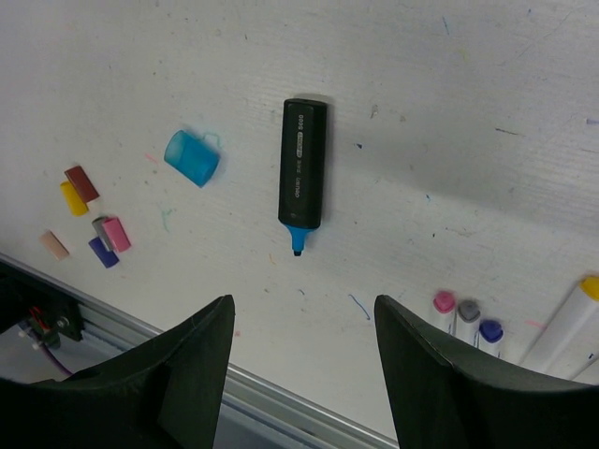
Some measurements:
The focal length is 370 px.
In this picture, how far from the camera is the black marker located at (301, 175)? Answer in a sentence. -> It's about 20.9 centimeters away.
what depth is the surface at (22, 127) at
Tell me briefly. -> Somewhere near 31.1 centimeters.
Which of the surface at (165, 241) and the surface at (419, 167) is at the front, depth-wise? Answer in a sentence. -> Pretty sure it's the surface at (419, 167).
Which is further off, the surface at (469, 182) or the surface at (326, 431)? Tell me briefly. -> Probably the surface at (326, 431).
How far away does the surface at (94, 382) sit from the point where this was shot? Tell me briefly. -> Depth: 6.8 centimeters.
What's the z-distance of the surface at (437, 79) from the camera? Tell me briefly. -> 17.1 centimeters, roughly.
